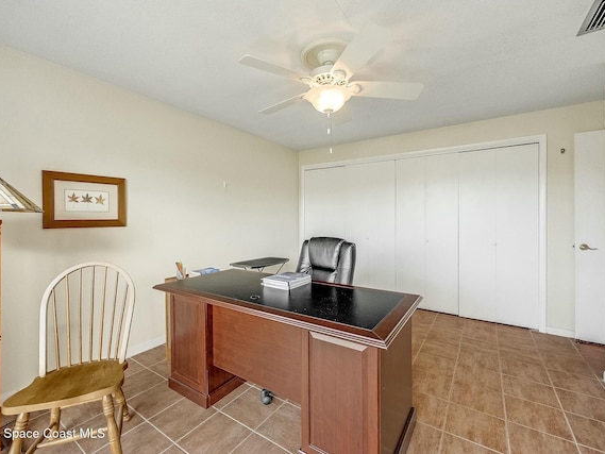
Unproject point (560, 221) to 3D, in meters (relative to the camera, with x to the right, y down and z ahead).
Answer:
(2.67, -0.06, 2.87)

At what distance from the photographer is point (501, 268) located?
3.17 meters

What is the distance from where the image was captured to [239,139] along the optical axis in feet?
11.6

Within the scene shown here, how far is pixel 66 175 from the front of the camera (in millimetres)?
2035

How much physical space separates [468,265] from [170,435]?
3371mm

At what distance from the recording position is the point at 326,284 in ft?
6.30

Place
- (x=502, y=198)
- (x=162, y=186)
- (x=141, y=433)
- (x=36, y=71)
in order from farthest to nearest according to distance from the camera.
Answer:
(x=502, y=198), (x=162, y=186), (x=36, y=71), (x=141, y=433)

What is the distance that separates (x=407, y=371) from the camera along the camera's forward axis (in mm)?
1553

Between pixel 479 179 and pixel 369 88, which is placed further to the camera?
pixel 479 179

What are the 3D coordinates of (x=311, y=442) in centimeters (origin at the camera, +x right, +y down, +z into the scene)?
(4, 104, 133)

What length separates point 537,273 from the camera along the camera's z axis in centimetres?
299

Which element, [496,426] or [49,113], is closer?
[496,426]

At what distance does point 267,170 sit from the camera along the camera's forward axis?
402cm

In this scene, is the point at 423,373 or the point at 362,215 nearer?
the point at 423,373

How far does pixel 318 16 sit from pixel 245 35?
18.6 inches

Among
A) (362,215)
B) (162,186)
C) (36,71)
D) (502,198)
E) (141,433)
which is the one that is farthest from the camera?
(362,215)

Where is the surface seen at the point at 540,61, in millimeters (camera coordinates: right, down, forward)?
(1737, -1212, 2024)

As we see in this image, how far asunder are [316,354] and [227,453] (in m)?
0.77

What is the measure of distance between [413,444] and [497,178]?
291 centimetres

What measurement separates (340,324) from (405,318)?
0.35 meters

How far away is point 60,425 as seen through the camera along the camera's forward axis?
1589 millimetres

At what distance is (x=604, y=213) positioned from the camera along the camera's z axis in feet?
8.52

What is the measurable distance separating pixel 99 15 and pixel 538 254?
4205 millimetres
